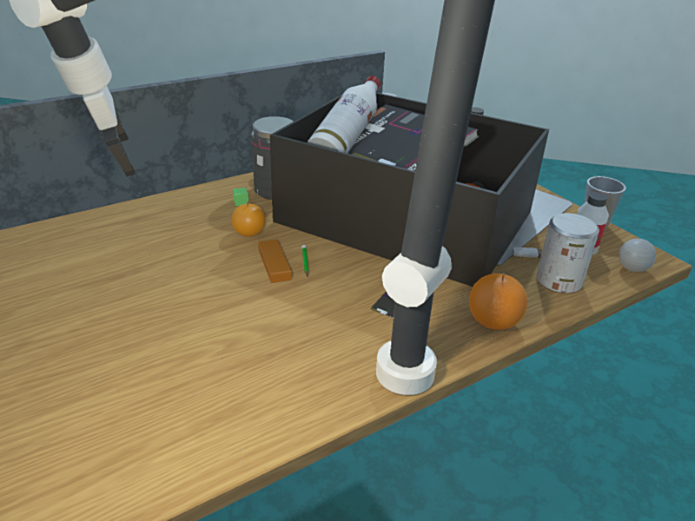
At what distance from the camera does the surface at (356, 148) appear (cm)? -> 111.1 cm
How far is the block seen at (240, 196) from me, looking through this camera (cm)? -> 119.3 cm
The plug seen at (526, 252) and the surface at (98, 156): how much farther off is the second one (cm)? -> 30.3 cm
distance camera the bottle seen at (347, 117)
Use cm. -> 109.4 cm
Estimate the true distance between the block seen at (240, 196) and the plug seen at (526, 252). Use cm. -> 53.7 cm
In terms of distance to the camera, which is greater: the surface at (345, 484) or the can seen at (566, 253)? -> the surface at (345, 484)
Measure the straight-line distance from the surface at (303, 205) to the can seen at (566, 253). Use cm. -> 44.3 cm
Please tell me the depth of the surface at (526, 201) as seen from the camera. Use cm. -> 114.1 cm
